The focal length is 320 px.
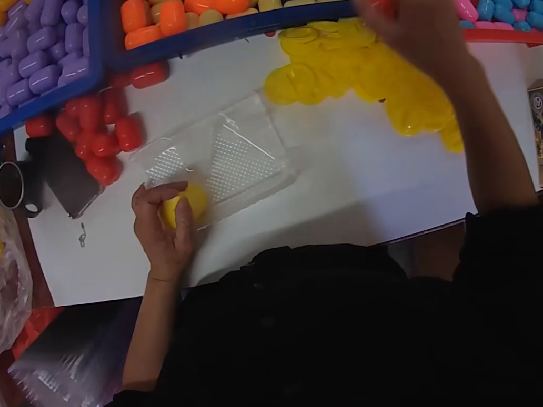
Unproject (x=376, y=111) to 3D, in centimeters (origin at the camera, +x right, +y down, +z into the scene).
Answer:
(14.4, -12.7, 41.8)

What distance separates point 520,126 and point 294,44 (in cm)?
41.9

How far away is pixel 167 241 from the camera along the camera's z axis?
13.64 inches

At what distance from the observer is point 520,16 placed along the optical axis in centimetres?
36.9

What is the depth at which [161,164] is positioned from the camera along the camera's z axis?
401 millimetres

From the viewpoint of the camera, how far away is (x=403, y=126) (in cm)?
41.4

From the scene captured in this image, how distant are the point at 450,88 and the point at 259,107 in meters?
0.24

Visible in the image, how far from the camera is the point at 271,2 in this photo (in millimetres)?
361

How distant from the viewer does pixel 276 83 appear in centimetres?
39.0

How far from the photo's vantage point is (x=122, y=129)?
37.6 cm

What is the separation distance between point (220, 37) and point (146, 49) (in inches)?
3.76

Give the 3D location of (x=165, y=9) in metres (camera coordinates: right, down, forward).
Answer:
(-0.136, -0.233, 0.329)

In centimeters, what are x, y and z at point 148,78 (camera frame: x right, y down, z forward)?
(-16.5, -16.0, 38.1)

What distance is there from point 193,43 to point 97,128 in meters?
0.17

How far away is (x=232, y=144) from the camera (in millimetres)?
407

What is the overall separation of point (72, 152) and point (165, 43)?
195 mm

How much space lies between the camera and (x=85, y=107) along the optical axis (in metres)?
0.35
